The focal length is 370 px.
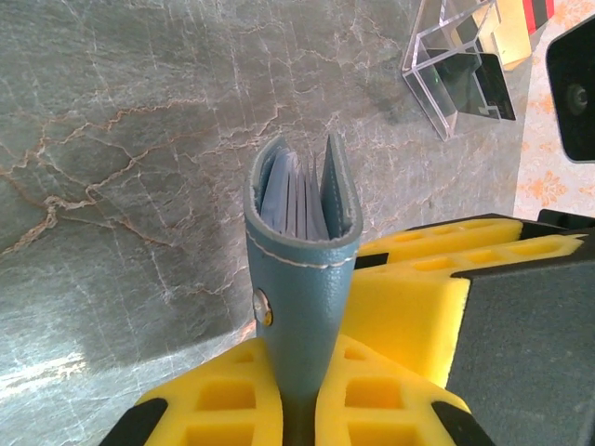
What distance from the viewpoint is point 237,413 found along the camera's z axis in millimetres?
60

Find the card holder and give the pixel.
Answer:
(299, 269)

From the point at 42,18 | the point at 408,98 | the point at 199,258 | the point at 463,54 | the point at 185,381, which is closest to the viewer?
the point at 185,381

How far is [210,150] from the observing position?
153 millimetres

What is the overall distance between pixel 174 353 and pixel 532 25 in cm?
36.6

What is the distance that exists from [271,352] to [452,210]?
0.359 m

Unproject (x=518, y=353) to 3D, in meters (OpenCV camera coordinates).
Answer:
(0.049, 0.028, 0.079)

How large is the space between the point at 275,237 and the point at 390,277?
0.045 m

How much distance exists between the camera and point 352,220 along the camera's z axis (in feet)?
0.198

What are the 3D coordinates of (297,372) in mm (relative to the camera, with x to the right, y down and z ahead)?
(1, 26, 63)

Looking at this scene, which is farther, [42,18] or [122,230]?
[122,230]

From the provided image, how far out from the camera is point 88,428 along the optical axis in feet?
0.427

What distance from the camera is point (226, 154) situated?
15.9 cm

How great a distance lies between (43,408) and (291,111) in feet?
0.518

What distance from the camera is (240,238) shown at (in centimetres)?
17.1

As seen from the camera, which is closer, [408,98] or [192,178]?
[192,178]

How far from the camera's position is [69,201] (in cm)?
11.6

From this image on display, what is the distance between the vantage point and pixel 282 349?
62mm
